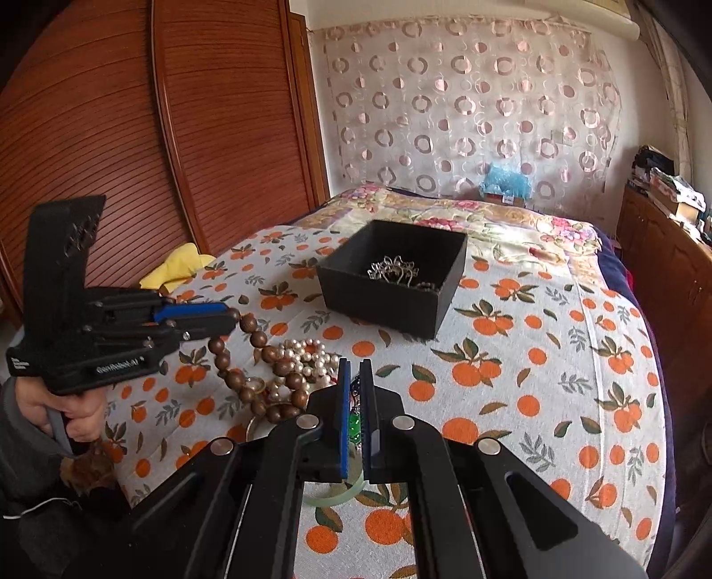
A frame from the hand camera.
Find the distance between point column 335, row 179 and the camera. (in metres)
Approximately 2.33 m.

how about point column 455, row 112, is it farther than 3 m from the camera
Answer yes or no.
no

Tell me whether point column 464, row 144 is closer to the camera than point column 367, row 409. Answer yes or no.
no

